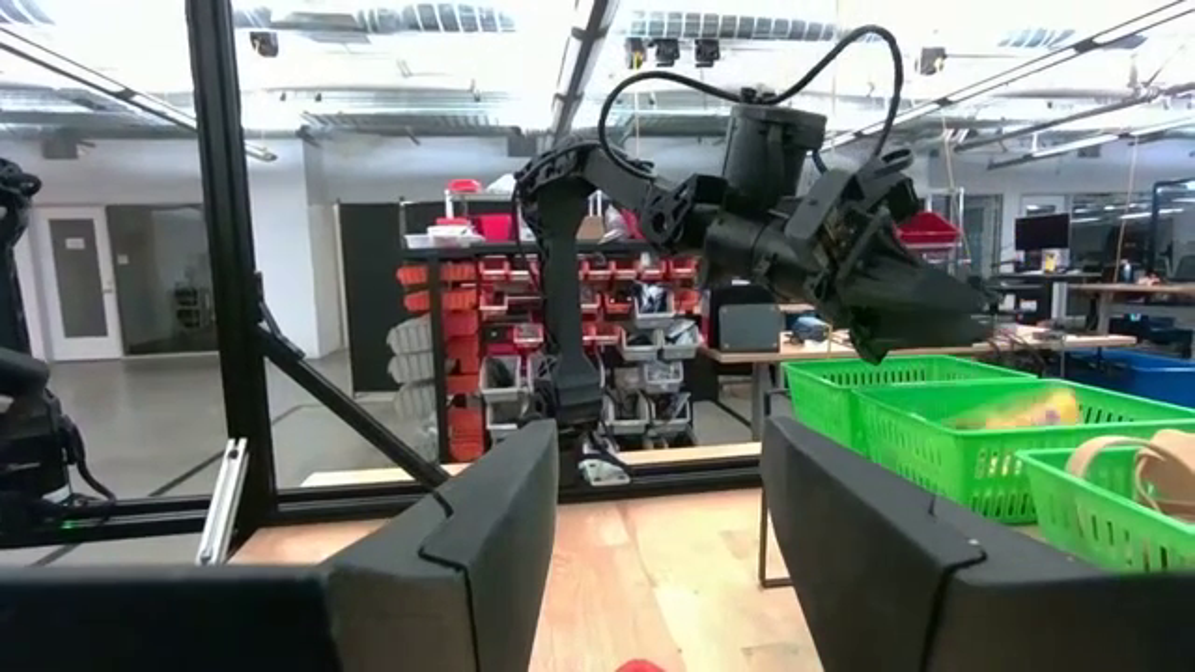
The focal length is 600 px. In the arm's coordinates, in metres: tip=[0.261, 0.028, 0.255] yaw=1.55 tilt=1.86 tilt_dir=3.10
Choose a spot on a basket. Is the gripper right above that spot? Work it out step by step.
Basket: pixel (960, 463)
Spot straight below the gripper: below the image
Error right in the image ≈ 0.172 m
Error up in the image ≈ 0.199 m
Image right, in the arm's axes = (cos(yaw), sin(yaw)) = (cos(1.55), sin(1.55)) = (0.021, 1.000)
Image up, in the arm's axes = (-sin(yaw), cos(yaw)) = (-1.000, 0.021)
Move = error right * image right + error up * image up = 0.172 * (0.021, 1.000) + 0.199 * (-1.000, 0.021) = (-0.195, 0.176) m
Target = tip + move = (0.261, 0.028) + (-0.195, 0.176) = (0.066, 0.204) m
Length of the move = sqrt((-0.195)^2 + 0.176^2) = 0.263 m
Lined up (within 0.02 m)? 0.263 >= 0.02, so no
